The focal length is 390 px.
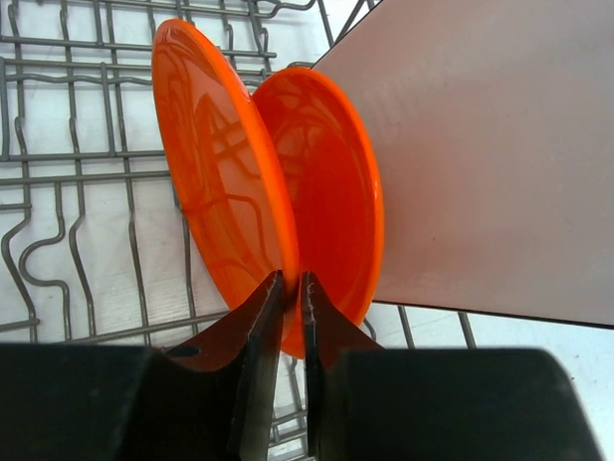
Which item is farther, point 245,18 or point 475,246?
point 245,18

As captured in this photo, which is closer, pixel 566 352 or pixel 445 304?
pixel 445 304

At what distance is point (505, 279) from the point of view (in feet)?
0.502

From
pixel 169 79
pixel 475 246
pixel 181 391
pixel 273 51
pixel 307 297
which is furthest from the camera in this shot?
pixel 273 51

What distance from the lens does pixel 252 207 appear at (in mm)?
182

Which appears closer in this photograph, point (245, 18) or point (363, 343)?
point (363, 343)

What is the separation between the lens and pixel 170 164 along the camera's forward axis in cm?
23.5

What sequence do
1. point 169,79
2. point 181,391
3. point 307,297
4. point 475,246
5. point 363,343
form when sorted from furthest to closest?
1. point 169,79
2. point 475,246
3. point 307,297
4. point 363,343
5. point 181,391

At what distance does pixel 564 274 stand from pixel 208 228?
176 mm

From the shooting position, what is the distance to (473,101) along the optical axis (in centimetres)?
16.0

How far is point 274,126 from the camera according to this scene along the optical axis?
20.9 centimetres

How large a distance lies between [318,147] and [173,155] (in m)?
0.095

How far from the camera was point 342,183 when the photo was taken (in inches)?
6.63

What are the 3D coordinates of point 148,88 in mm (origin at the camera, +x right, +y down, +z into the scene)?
(-115, -103, 284)

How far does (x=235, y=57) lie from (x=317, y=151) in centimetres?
18.1

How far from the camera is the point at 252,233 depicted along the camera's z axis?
0.621 ft

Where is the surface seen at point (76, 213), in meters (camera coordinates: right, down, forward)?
(-0.145, -0.011, 0.244)

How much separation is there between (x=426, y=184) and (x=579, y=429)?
0.162 metres

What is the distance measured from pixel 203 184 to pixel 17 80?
0.504ft

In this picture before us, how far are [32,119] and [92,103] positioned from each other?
0.038m

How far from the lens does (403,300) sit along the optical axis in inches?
8.03

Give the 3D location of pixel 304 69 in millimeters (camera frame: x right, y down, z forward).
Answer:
(-1, -74, 181)

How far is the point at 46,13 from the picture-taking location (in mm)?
274
